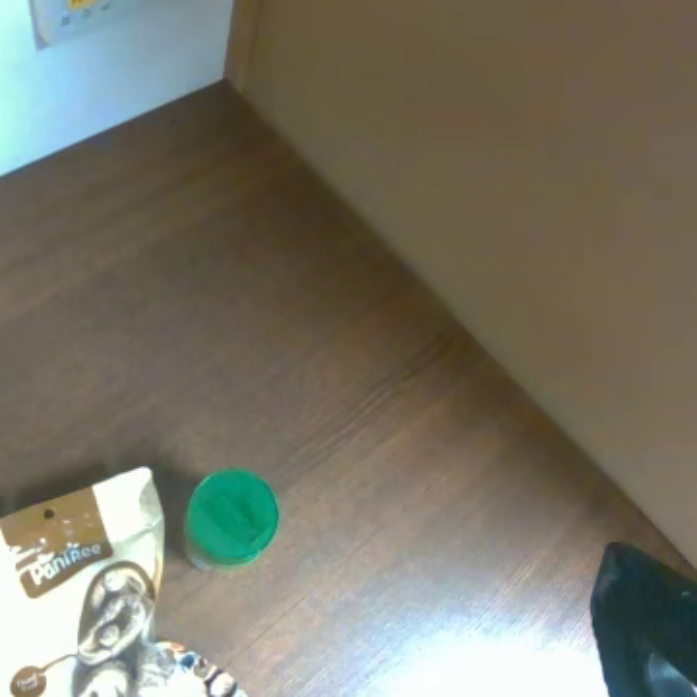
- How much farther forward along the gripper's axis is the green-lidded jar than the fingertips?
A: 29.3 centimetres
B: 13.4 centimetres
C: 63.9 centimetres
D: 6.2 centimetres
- A
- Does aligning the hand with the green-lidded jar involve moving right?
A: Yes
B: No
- B
